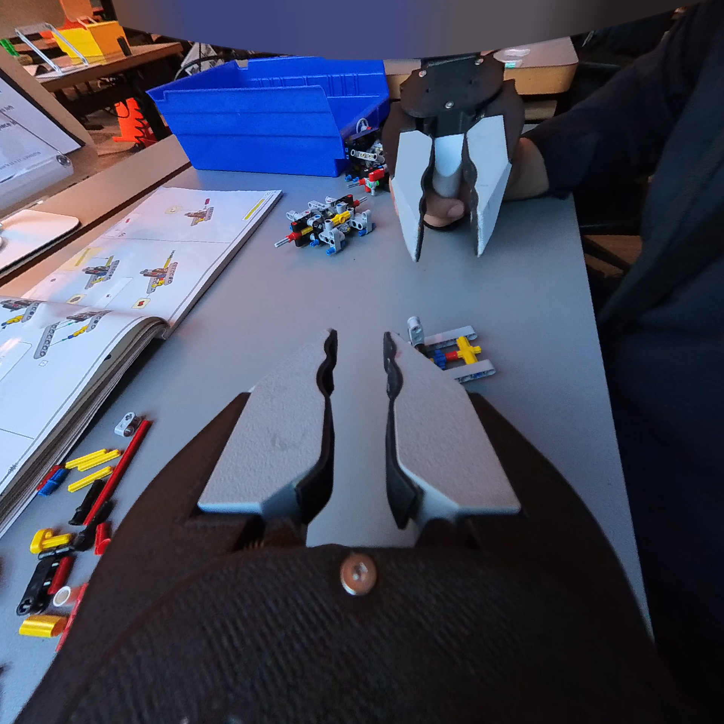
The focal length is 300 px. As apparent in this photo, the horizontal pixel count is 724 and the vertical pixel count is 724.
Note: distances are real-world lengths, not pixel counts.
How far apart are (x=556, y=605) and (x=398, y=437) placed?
0.139 ft

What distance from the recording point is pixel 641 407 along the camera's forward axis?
19.3 cm

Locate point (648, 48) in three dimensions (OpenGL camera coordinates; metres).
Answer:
(0.688, 0.753, -0.729)

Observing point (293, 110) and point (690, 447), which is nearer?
point (690, 447)

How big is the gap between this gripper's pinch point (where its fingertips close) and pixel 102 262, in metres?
0.354

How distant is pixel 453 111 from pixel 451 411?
0.236 metres

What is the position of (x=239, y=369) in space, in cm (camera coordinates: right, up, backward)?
(-9.4, -0.6, -23.1)

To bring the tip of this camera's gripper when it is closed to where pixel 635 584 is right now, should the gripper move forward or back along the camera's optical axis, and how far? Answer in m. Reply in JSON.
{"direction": "back", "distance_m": 0.019}

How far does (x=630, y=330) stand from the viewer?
21.2 centimetres

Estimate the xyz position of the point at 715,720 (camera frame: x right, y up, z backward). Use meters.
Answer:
(0.192, -0.194, -0.164)

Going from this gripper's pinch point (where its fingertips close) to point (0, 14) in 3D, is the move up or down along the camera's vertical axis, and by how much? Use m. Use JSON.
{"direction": "up", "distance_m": 1.289}

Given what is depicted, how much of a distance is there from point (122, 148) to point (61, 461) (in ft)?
13.003

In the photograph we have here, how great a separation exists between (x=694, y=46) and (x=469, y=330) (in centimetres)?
30.0

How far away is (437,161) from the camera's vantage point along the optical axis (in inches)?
9.60

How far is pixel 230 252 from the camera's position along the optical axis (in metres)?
0.326

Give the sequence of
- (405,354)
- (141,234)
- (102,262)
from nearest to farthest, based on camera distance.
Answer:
(405,354) < (102,262) < (141,234)

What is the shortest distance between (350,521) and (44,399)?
222 millimetres

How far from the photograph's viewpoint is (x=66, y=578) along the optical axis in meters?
0.155

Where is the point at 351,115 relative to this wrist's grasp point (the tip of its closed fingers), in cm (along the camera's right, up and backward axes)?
(-1.8, 41.7, -37.9)

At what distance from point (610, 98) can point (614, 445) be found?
0.338 m

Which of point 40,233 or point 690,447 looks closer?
point 690,447

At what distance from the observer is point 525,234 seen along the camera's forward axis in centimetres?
30.5

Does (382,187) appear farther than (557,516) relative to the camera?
Yes

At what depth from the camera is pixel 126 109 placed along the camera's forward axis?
2171mm

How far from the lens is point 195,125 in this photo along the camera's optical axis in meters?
0.441

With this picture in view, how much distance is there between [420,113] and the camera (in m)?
0.221

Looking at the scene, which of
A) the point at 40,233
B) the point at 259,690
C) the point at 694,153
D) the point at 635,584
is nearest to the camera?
the point at 259,690
